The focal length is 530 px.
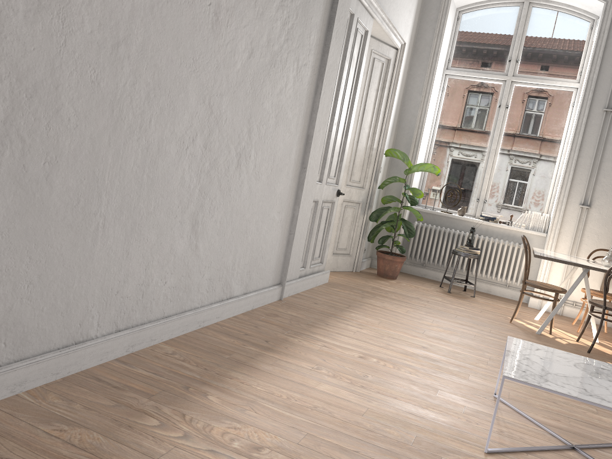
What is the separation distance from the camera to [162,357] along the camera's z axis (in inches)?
115

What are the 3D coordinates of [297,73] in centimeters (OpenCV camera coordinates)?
(-7, -124, 409)

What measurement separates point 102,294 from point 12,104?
1.03 m

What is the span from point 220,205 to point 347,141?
95.8 inches

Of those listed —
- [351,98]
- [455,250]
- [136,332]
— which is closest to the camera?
[136,332]

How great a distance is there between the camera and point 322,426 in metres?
2.49

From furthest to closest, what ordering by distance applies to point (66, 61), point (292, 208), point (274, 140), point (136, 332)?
1. point (292, 208)
2. point (274, 140)
3. point (136, 332)
4. point (66, 61)

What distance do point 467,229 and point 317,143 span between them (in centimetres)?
329

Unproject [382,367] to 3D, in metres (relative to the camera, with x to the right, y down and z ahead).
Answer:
(0.50, 0.87, 3.45)

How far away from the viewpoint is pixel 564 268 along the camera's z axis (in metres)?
6.52

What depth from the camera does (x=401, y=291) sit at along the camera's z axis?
20.1 feet

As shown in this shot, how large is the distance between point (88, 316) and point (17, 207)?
28.1 inches

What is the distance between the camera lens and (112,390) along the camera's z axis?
245cm

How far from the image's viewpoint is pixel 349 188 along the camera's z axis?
21.1 feet

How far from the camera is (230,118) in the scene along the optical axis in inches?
133

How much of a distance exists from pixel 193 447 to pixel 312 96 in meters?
3.12

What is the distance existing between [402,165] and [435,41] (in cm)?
167

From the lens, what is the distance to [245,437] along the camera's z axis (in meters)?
2.26

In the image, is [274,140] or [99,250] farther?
[274,140]

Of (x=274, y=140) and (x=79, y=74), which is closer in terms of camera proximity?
(x=79, y=74)

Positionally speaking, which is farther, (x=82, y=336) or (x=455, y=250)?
(x=455, y=250)

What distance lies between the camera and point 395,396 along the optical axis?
301cm

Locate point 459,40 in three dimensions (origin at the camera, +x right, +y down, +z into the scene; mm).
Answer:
(2140, -2694, 7370)
